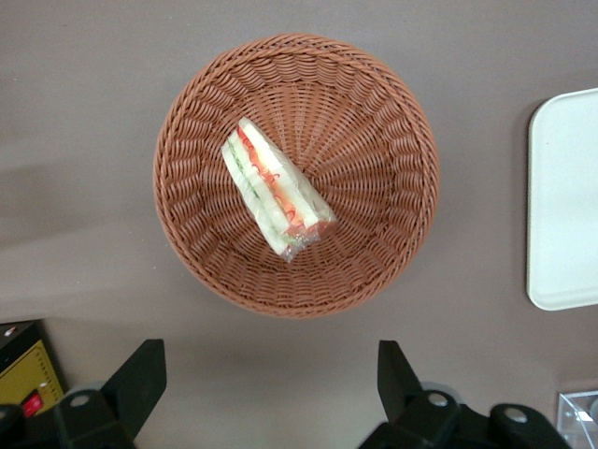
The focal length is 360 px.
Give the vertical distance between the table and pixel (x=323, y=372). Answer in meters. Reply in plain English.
Relative to the table, the height of pixel (x=323, y=372) is 0.000 metres.
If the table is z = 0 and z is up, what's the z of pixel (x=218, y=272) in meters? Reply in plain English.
Pixel (x=218, y=272) is 0.043 metres above the table.
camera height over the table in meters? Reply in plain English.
The camera is 0.421 metres above the table.
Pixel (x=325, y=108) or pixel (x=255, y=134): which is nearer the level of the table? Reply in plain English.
The one that's lower is pixel (x=325, y=108).
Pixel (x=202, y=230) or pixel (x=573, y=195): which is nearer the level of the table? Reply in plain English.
The one that's lower is pixel (x=573, y=195).
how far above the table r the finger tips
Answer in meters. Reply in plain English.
The fingertips are 0.281 metres off the table.
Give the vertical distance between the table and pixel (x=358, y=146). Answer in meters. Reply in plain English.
Relative to the table, the height of pixel (x=358, y=146) is 0.017 metres.
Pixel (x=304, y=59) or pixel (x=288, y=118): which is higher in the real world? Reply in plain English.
The one that's higher is pixel (x=304, y=59).
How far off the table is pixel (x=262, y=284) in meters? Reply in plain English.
Pixel (x=262, y=284) is 0.031 metres above the table.
